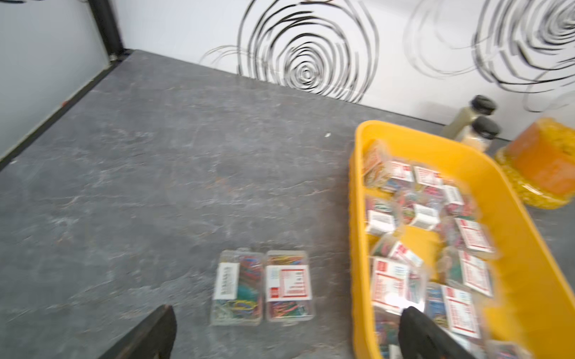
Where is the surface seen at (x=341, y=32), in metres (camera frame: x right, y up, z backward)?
(0.114, 0.291, -0.501)

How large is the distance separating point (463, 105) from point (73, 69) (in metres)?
0.847

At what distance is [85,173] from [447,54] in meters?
0.686

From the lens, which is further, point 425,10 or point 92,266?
point 425,10

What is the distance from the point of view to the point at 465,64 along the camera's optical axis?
516mm

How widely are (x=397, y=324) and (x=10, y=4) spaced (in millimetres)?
648

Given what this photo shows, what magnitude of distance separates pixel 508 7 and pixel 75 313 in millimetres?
775

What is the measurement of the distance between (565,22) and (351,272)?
60.4 cm

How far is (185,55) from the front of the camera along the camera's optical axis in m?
0.557

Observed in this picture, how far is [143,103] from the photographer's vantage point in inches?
16.64

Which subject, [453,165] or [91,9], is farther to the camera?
[91,9]

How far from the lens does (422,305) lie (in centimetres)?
25.8

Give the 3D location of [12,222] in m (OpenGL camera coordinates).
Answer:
(-0.311, -0.045, -0.270)

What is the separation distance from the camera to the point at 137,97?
1.406 ft

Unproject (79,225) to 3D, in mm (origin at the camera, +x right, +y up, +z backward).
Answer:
(-245, -50, -281)

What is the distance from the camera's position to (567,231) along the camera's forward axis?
434 millimetres

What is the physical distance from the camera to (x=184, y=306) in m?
0.253

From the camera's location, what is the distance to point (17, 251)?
0.254m

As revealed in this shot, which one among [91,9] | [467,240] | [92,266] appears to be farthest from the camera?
[91,9]

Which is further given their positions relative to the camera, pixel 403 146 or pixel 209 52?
pixel 209 52

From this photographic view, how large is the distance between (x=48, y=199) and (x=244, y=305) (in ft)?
0.895

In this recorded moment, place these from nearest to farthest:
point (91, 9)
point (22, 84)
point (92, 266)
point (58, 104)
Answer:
1. point (92, 266)
2. point (22, 84)
3. point (58, 104)
4. point (91, 9)

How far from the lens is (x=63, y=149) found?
337 mm
